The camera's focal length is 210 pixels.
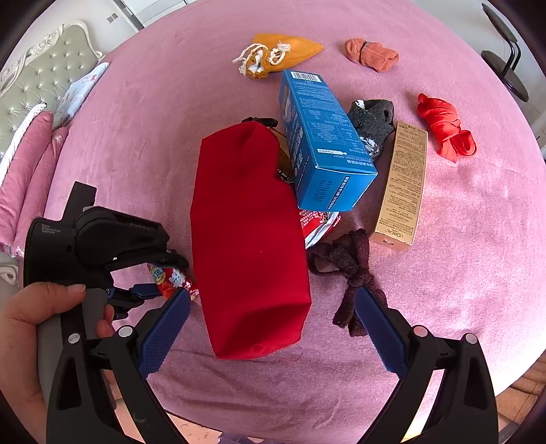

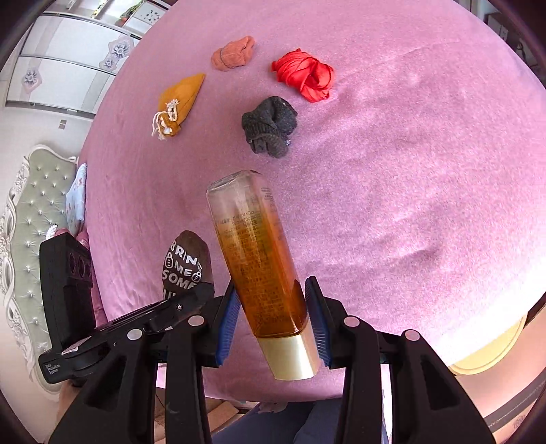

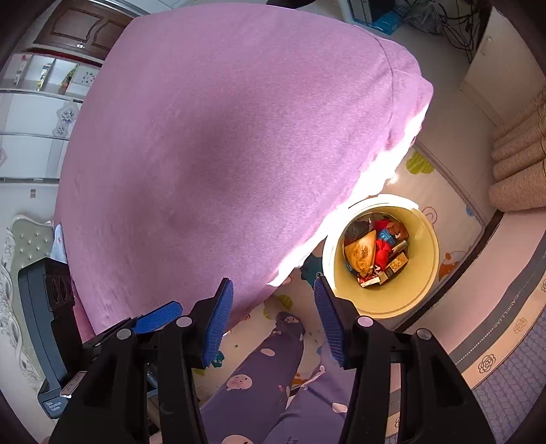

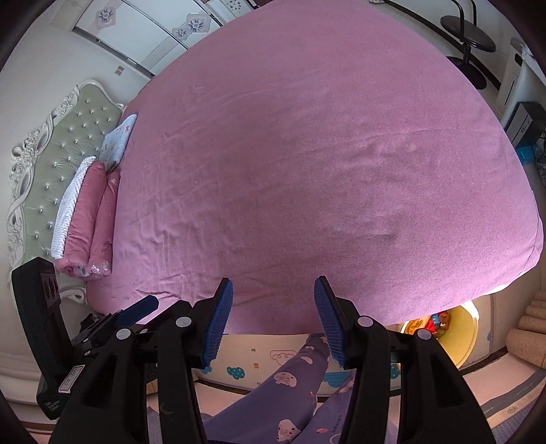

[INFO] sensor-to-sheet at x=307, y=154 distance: 0.442 metres
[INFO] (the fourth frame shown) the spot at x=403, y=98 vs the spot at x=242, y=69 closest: the spot at x=403, y=98
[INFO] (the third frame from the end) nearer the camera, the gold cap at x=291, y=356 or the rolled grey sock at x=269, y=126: the gold cap
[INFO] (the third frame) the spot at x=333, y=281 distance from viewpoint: 0.484 metres
